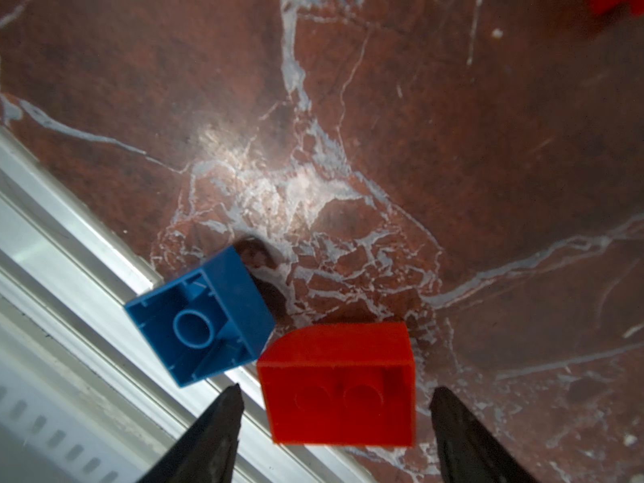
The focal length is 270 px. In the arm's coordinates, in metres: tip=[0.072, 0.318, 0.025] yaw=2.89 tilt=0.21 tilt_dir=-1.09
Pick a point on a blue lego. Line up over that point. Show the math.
Blue lego: at (204, 323)
Where the gripper would land: (330, 398)
Offset right in the image: about -0.042 m
Offset up in the image: about 0.025 m
Image right, in the arm's axes = (cos(yaw), sin(yaw)) = (cos(2.89), sin(2.89)) = (-0.969, 0.249)
Image up, in the arm's axes = (-sin(yaw), cos(yaw)) = (-0.249, -0.969)
Move = offset right * image right + offset up * image up = -0.042 * (-0.969, 0.249) + 0.025 * (-0.249, -0.969) = (0.034, -0.035) m
New position = tip + move = (0.072, 0.318) + (0.034, -0.035) = (0.106, 0.283) m
Distance to move = sqrt(0.034^2 + (-0.035)^2) = 0.049 m
Lined up to begin with (within 0.02 m)? 0.049 >= 0.02, so no
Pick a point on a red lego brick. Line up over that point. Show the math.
Red lego brick: at (336, 373)
Where the gripper would land: (330, 398)
Offset right in the image: about 0.003 m
Offset up in the image: about 0.014 m
Image right, in the arm's axes = (cos(yaw), sin(yaw)) = (cos(2.89), sin(2.89)) = (-0.969, 0.249)
Image up, in the arm's axes = (-sin(yaw), cos(yaw)) = (-0.249, -0.969)
Move = offset right * image right + offset up * image up = 0.003 * (-0.969, 0.249) + 0.014 * (-0.249, -0.969) = (-0.006, -0.013) m
New position = tip + move = (0.072, 0.318) + (-0.006, -0.013) = (0.066, 0.305) m
Distance to move = sqrt((-0.006)^2 + (-0.013)^2) = 0.014 m
Lined up to begin with (within 0.02 m)? 0.014 < 0.02, so yes
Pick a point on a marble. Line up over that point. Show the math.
Marble: at (467, 165)
Where the gripper would land: (330, 398)
Offset right in the image: about 0.040 m
Offset up in the image: about 0.073 m
Image right, in the arm's axes = (cos(yaw), sin(yaw)) = (cos(2.89), sin(2.89)) = (-0.969, 0.249)
Image up, in the arm's axes = (-sin(yaw), cos(yaw)) = (-0.249, -0.969)
Move = offset right * image right + offset up * image up = 0.040 * (-0.969, 0.249) + 0.073 * (-0.249, -0.969) = (-0.057, -0.061) m
New position = tip + move = (0.072, 0.318) + (-0.057, -0.061) = (0.015, 0.257) m
Distance to move = sqrt((-0.057)^2 + (-0.061)^2) = 0.083 m
Lined up to begin with (within 0.02 m)? 0.083 >= 0.02, so no
